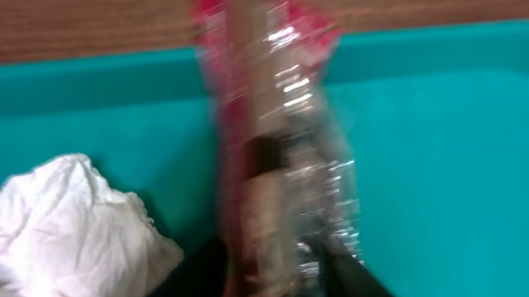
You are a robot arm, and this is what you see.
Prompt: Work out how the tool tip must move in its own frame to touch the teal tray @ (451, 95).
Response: Right 7.5 cm, up 3.5 cm and forward 5.2 cm.

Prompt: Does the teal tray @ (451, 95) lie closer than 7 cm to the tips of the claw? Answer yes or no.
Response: No.

